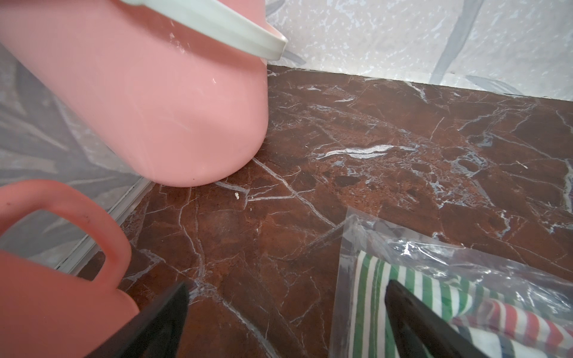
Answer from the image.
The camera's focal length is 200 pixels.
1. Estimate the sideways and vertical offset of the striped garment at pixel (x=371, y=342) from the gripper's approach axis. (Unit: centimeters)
5.6 centimeters right; 6.1 centimeters down
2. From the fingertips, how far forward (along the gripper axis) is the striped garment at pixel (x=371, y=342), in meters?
0.009 meters
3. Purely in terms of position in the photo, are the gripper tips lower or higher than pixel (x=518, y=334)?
higher
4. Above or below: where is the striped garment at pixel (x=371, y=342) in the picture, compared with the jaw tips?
below
